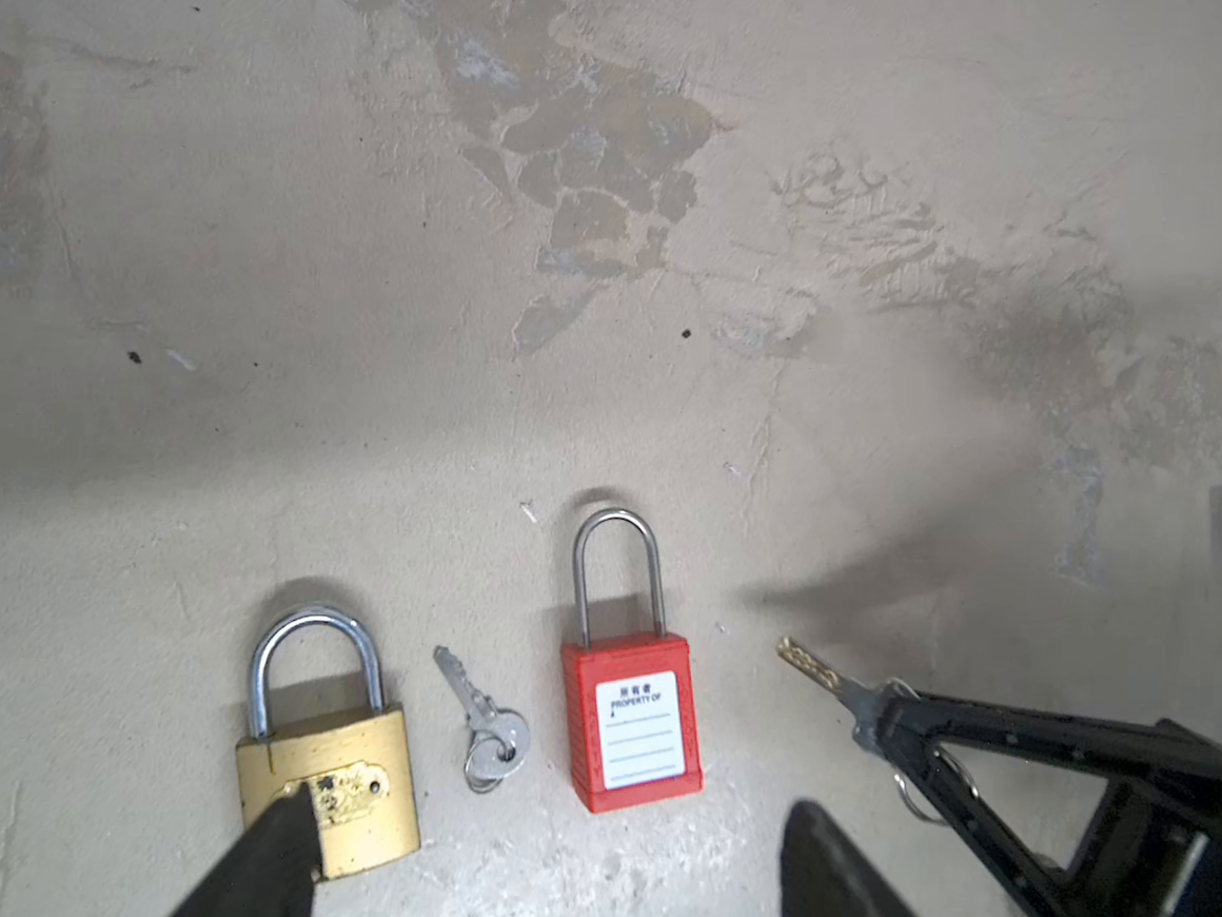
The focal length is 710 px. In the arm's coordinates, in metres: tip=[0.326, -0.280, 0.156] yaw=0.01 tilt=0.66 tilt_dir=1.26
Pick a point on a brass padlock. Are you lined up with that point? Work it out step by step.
Brass padlock: at (345, 781)
Spot straight below the gripper: (438, 681)
Offset right in the image ~ -0.028 m
Offset up in the image ~ -0.023 m
Image right, in the arm's axes = (cos(yaw), sin(yaw)) = (cos(0.01), sin(0.01)) = (1.000, 0.010)
Image up, in the arm's axes = (-sin(yaw), cos(yaw)) = (-0.010, 1.000)
Move = offset right * image right + offset up * image up = -0.028 * (1.000, 0.010) + (-0.023) * (-0.010, 1.000) = (-0.028, -0.023) m
Target = tip + move = (0.326, -0.280) + (-0.028, -0.023) = (0.298, -0.303) m
Length of the move = sqrt((-0.028)**2 + (-0.023)**2) = 0.036 m
Lined up (within 0.02 m)? 0.036 >= 0.02, so no
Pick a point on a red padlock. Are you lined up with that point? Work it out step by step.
Red padlock: at (634, 739)
Spot straight below the gripper: (438, 681)
Offset right in the image ~ 0.060 m
Offset up in the image ~ -0.016 m
Image right, in the arm's axes = (cos(yaw), sin(yaw)) = (cos(0.01), sin(0.01)) = (1.000, 0.010)
Image up, in the arm's axes = (-sin(yaw), cos(yaw)) = (-0.010, 1.000)
Move = offset right * image right + offset up * image up = 0.060 * (1.000, 0.010) + (-0.016) * (-0.010, 1.000) = (0.060, -0.015) m
Target = tip + move = (0.326, -0.280) + (0.060, -0.015) = (0.386, -0.295) m
Length of the move = sqrt(0.060**2 + (-0.015)**2) = 0.062 m
Lined up (within 0.02 m)? 0.062 >= 0.02, so no
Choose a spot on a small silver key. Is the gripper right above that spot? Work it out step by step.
Small silver key: at (487, 726)
Spot straight below the gripper: (438, 681)
Offset right in the image ~ 0.016 m
Offset up in the image ~ -0.013 m
Image right, in the arm's axes = (cos(yaw), sin(yaw)) = (cos(0.01), sin(0.01)) = (1.000, 0.010)
Image up, in the arm's axes = (-sin(yaw), cos(yaw)) = (-0.010, 1.000)
Move = offset right * image right + offset up * image up = 0.016 * (1.000, 0.010) + (-0.013) * (-0.010, 1.000) = (0.016, -0.013) m
Target = tip + move = (0.326, -0.280) + (0.016, -0.013) = (0.342, -0.293) m
Length of the move = sqrt(0.016**2 + (-0.013)**2) = 0.021 m
Lined up (within 0.02 m)? 0.021 >= 0.02, so no
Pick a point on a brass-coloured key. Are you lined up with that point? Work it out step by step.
Brass-coloured key: at (813, 668)
Spot straight below the gripper: (438, 681)
Offset right in the image ~ 0.125 m
Offset up in the image ~ 0.002 m
Image right, in the arm's axes = (cos(yaw), sin(yaw)) = (cos(0.01), sin(0.01)) = (1.000, 0.010)
Image up, in the arm's axes = (-sin(yaw), cos(yaw)) = (-0.010, 1.000)
Move = offset right * image right + offset up * image up = 0.125 * (1.000, 0.010) + 0.002 * (-0.010, 1.000) = (0.125, 0.003) m
Target = tip + move = (0.326, -0.280) + (0.125, 0.003) = (0.451, -0.277) m
Length of the move = sqrt(0.125**2 + 0.003**2) = 0.125 m
Lined up (within 0.02 m)? 0.125 >= 0.02, so no
